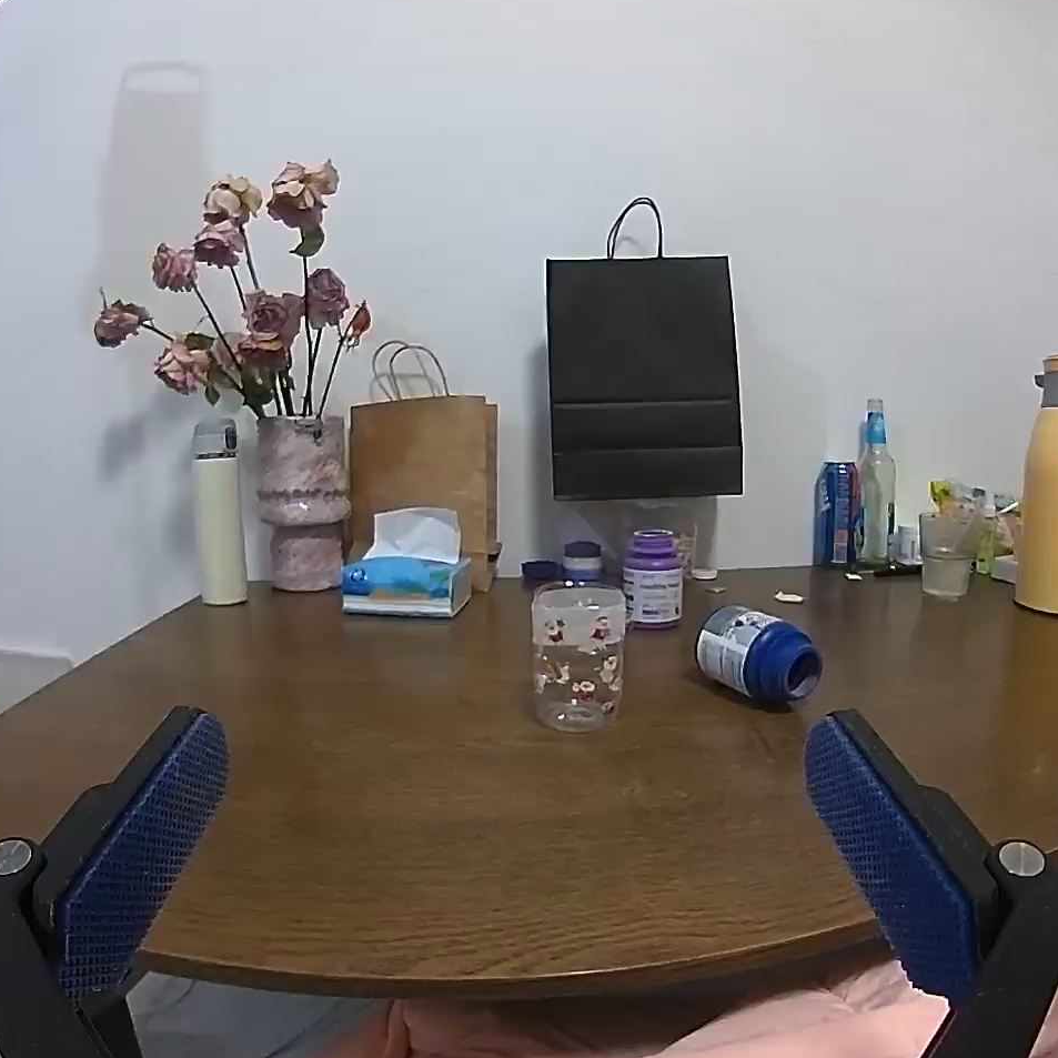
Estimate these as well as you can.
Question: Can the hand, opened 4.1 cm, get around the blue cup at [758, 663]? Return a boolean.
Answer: False

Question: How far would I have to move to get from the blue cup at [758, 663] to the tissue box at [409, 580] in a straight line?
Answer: Around 41.6 cm, point to point.

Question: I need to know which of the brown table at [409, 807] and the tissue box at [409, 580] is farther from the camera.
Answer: That would be the tissue box.

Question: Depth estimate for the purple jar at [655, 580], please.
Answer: It's about 68.9 cm away.

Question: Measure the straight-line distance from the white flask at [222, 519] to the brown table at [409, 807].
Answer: 56.9 cm or so.

